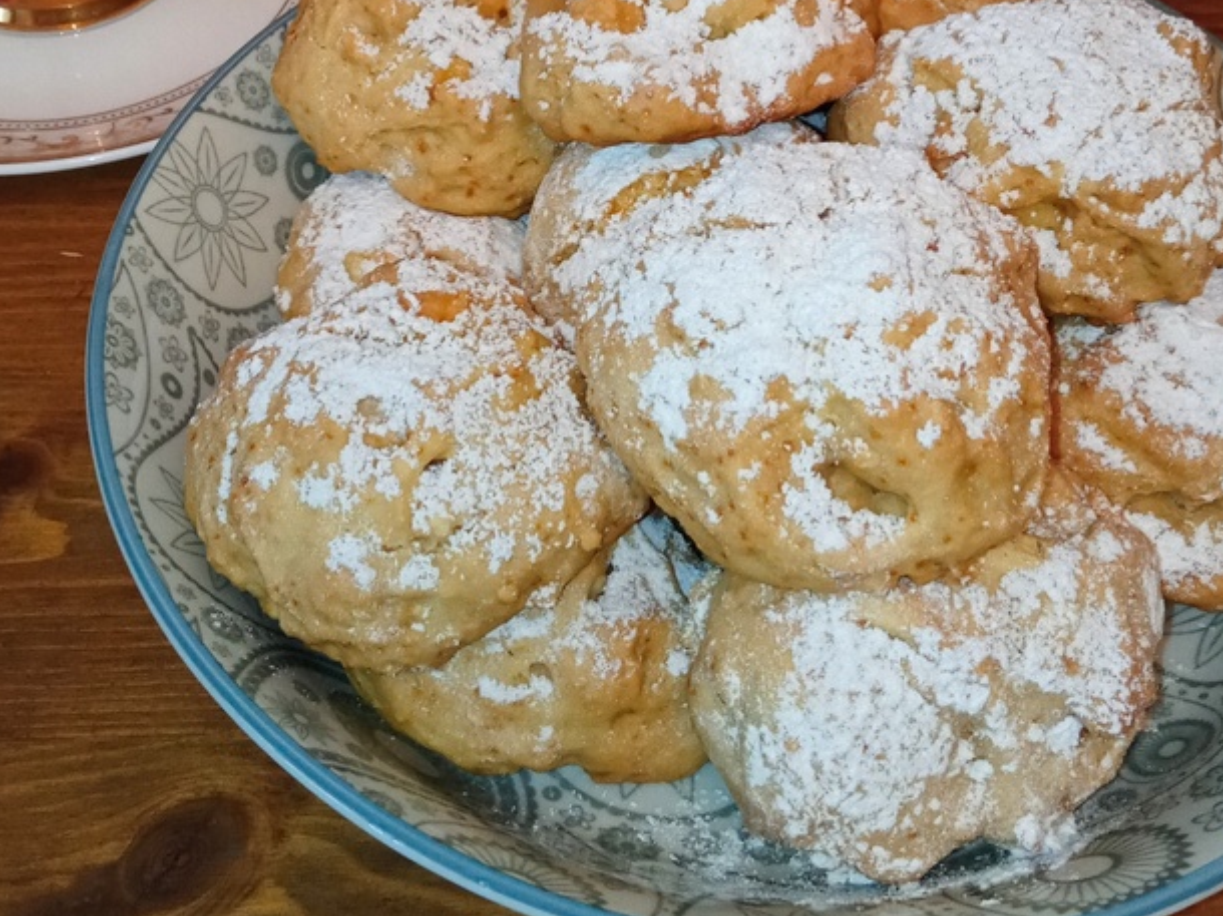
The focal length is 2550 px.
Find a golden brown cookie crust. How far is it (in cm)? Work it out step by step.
Location: (817, 363)
Opposite edges: (596, 243), (1039, 484)
Apparent size = sqrt((1039 - 596)^2 + (484 - 243)^2) = 504 px
Real size ≈ 6.7 cm
Distance = focal length * real size / apparent size = 2550 * 6.7 / 504 = 33.9 cm
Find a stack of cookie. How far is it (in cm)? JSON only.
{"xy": [764, 355], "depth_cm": 33.8}
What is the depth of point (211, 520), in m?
0.356
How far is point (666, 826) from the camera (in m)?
0.364
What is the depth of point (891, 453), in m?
0.334
